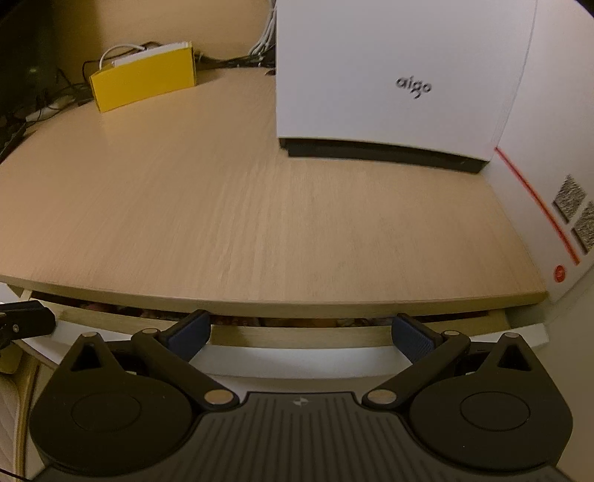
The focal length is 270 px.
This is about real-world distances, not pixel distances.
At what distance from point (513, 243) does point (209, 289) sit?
23.7cm

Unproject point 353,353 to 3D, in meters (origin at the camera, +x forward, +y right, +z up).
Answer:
(0.131, 0.028, -0.051)

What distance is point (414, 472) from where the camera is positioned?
33 millimetres

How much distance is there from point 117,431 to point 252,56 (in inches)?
24.37

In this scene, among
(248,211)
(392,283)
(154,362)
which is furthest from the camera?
(248,211)

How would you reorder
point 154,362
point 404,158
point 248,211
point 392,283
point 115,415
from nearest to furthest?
point 115,415
point 154,362
point 392,283
point 248,211
point 404,158

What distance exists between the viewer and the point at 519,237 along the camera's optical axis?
0.186 metres

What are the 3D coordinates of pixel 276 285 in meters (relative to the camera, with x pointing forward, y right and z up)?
(0.154, -0.011, -0.019)

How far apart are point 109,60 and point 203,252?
62.5 cm

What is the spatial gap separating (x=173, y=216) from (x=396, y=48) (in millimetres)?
214

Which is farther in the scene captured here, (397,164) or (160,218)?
(397,164)

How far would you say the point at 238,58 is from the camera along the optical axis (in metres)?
0.485

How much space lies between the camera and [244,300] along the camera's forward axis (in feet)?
0.482

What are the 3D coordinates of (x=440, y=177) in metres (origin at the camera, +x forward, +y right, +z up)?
(0.232, 0.137, 0.070)

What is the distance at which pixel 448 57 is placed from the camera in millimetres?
158

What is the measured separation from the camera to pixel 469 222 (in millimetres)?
194

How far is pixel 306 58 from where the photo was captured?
0.173 m

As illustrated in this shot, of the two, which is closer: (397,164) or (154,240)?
(154,240)

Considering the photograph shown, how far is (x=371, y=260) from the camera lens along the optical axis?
167 millimetres

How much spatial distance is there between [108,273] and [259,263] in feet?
0.343

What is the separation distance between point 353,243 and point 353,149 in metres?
0.108

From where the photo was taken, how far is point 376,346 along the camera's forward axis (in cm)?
13.3

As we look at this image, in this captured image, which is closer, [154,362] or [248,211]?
[154,362]
